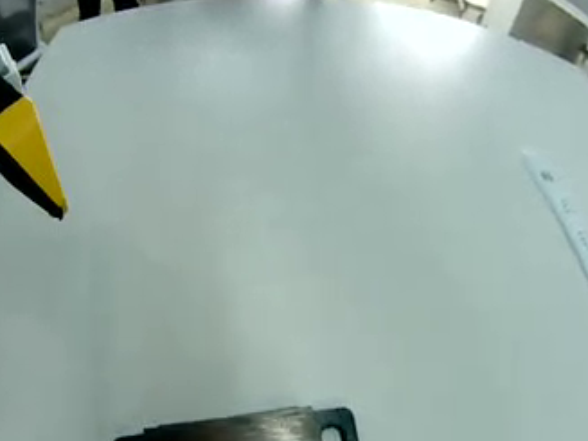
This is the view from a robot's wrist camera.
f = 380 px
Q: Which is more close to camera, the spot at pixel (310, 249) or the spot at pixel (500, 171)?
A: the spot at pixel (310, 249)
Q: Out of the spot at pixel (187, 202) and the spot at pixel (428, 132), which is closer in?
A: the spot at pixel (187, 202)
Q: closest to cam between the spot at pixel (265, 141) and the spot at pixel (448, 301)?
A: the spot at pixel (448, 301)
Q: What is the direct line distance between the spot at pixel (500, 171) and the spot at pixel (187, 202) (metres)?
A: ~0.308 m
Q: How far away does the spot at pixel (101, 267) sit from the point where this was shot (metres)?
A: ~0.240 m
Q: Between the spot at pixel (101, 267) and the spot at pixel (310, 249), what's the distance (metres)?
A: ~0.146 m
